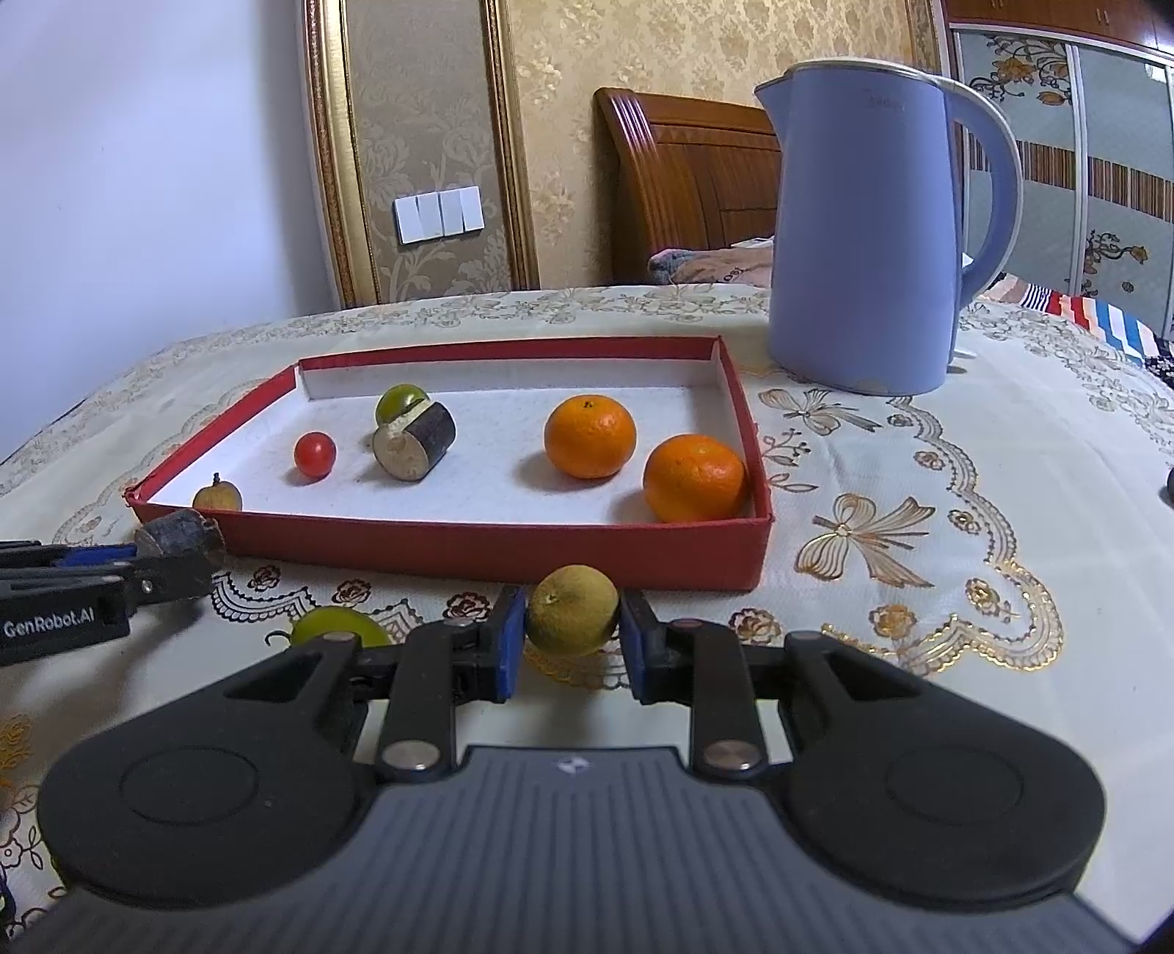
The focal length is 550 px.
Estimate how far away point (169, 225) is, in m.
0.74
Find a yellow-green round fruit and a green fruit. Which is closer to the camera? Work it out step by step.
Yellow-green round fruit: pixel (572, 610), depth ≈ 13.1 cm
Green fruit: pixel (401, 398), depth ≈ 31.1 cm
Depths: 13.1 < 31.1
Answer: yellow-green round fruit
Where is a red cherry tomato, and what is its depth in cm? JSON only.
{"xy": [315, 452], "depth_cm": 28.8}
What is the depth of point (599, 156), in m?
1.14
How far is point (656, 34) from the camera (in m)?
1.08
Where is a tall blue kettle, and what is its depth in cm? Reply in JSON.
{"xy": [870, 282], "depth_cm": 30.9}
